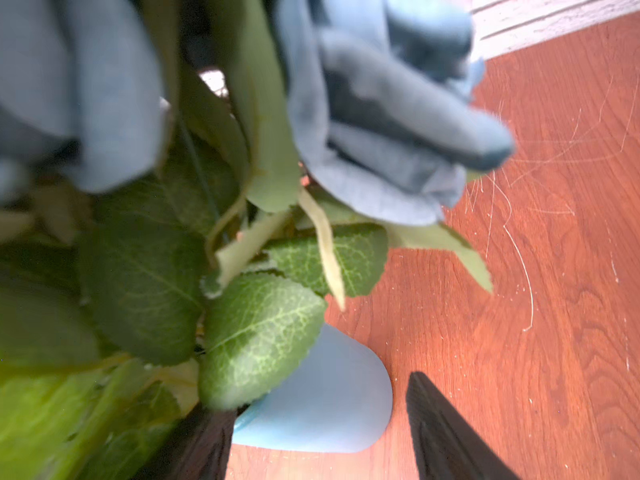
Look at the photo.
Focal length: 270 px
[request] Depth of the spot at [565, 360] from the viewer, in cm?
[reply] Around 24.9 centimetres.
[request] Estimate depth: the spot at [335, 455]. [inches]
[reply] Its depth is about 11.4 inches.
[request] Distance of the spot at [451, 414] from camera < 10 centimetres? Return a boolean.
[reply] True
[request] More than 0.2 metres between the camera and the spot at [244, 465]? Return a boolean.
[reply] True
